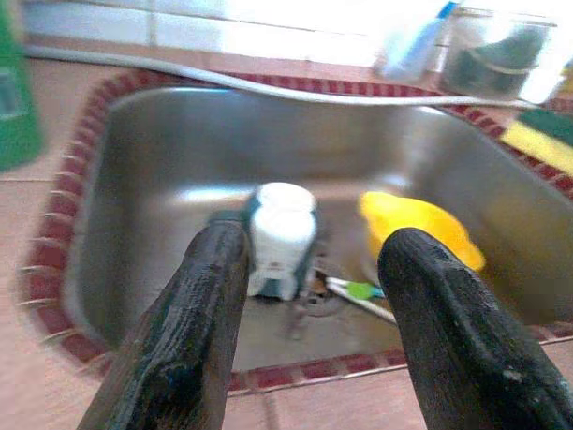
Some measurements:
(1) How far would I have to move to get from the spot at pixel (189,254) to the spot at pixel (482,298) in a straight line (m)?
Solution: 0.064 meters
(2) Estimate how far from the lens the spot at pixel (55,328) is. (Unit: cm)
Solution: 14.9 centimeters
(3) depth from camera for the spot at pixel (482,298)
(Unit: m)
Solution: 0.070 meters
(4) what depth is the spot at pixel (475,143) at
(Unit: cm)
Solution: 43.1 centimeters
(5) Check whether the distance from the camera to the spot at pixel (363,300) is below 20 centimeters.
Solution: No
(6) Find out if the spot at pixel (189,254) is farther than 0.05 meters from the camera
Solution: Yes
